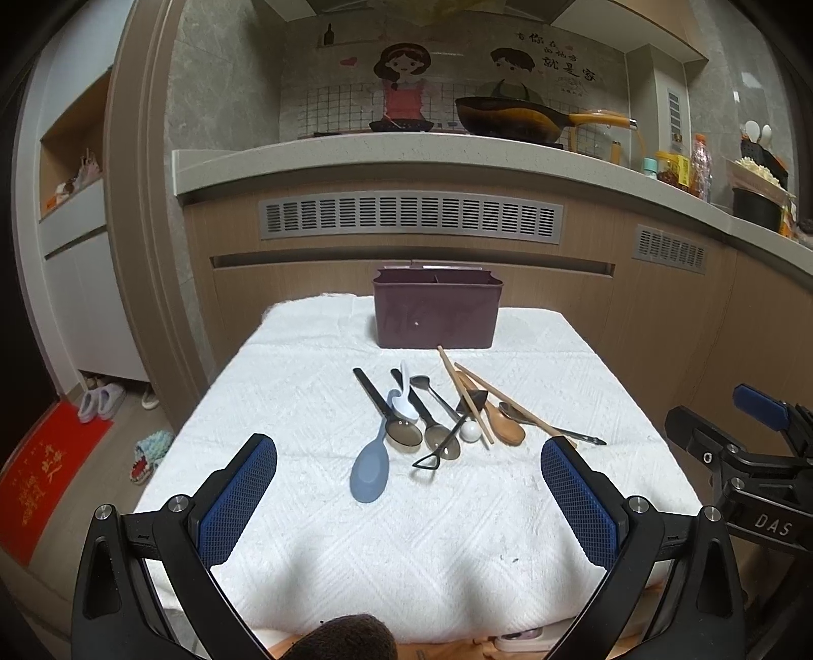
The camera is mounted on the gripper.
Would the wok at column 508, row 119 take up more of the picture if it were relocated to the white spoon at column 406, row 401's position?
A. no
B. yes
B
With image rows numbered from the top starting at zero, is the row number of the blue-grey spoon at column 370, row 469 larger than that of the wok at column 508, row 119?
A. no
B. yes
B
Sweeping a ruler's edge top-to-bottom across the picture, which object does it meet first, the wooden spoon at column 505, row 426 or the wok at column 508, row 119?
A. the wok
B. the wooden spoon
A
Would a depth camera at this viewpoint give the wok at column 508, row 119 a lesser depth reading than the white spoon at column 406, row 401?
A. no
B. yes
A
